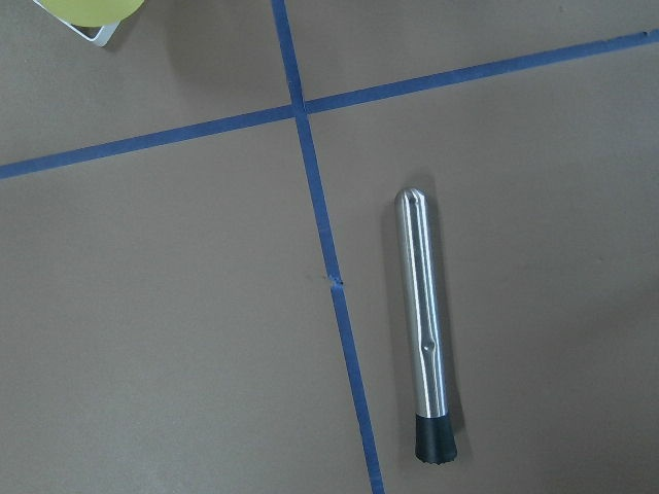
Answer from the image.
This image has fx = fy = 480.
Q: Tell me if the steel muddler at (424, 324) is beyond 0.9 m from the camera. If something is missing from the image, reply "none".
A: No
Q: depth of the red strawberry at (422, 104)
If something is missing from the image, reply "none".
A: none
